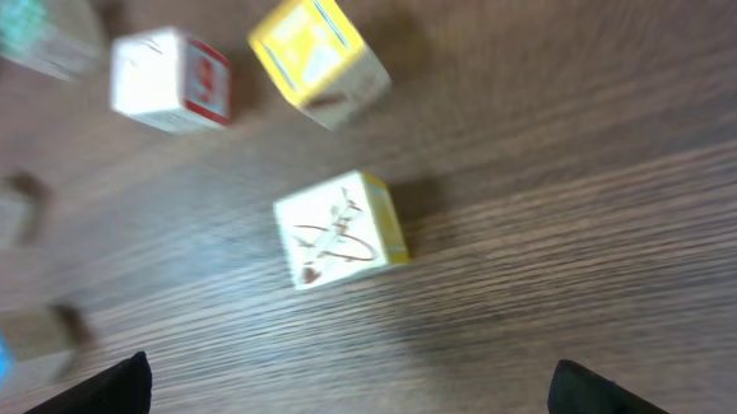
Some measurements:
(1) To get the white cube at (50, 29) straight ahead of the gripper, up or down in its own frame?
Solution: To aim directly at the white cube at (50, 29), the end effector must shift, in its own frame, up.
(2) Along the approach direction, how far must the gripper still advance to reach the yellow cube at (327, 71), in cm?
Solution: Looks like 6.6 cm.
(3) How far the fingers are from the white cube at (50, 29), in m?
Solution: My estimate: 0.202 m.
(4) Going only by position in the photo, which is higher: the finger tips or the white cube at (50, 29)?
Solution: In the photo, the white cube at (50, 29) appears higher than the finger tips.
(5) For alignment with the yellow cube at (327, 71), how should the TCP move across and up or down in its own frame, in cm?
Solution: Go 0.8 cm to the left and 6.2 cm up.
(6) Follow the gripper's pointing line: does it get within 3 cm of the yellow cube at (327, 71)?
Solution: No
